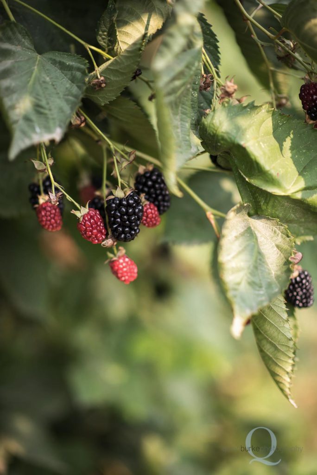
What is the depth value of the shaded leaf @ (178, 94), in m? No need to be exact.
about 0.32 metres
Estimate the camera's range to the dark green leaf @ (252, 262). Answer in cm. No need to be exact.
about 35 centimetres
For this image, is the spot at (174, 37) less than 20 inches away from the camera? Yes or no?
yes
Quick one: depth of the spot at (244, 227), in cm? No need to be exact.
about 36 centimetres
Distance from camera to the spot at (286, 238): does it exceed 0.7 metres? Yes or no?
no
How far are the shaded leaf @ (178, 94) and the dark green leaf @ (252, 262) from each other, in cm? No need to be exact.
about 10 centimetres
